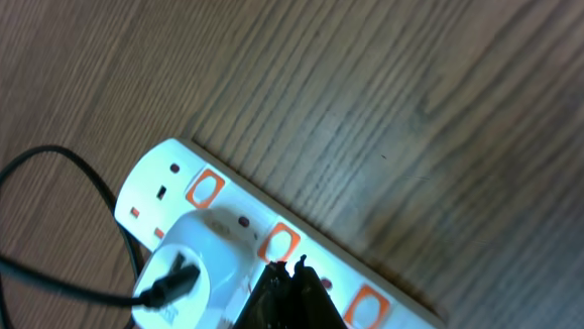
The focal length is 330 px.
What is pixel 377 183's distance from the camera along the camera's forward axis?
17.8cm

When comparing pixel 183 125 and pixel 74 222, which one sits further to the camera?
pixel 74 222

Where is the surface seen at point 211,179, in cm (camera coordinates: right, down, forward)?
(-4.6, 0.8, 18.8)

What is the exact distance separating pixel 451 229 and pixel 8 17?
0.368 metres

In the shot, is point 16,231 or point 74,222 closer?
point 74,222

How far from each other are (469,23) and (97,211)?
0.270m

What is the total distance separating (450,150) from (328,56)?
0.277 ft

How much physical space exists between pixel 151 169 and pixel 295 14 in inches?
4.94

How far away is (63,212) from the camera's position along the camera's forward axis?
256 mm

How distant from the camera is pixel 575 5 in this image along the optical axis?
147 millimetres

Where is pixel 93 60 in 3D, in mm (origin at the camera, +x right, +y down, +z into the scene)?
(-148, -78, 244)

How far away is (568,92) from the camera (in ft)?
0.487

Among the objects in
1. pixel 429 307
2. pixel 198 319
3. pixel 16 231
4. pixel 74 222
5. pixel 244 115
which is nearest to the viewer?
pixel 198 319

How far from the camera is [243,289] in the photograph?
166 mm

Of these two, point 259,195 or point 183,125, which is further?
point 183,125

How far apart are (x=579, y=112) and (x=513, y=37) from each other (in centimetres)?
4.6

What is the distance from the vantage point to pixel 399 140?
6.86 inches

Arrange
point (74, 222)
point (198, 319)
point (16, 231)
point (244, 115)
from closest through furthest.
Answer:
point (198, 319), point (244, 115), point (74, 222), point (16, 231)

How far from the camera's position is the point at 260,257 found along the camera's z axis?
0.172 m

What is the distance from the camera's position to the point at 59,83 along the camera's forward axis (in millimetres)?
256

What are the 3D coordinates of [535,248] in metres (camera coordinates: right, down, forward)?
(0.117, 0.041, 0.154)

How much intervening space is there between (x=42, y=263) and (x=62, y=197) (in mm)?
58

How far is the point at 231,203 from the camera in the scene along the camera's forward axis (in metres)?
0.182
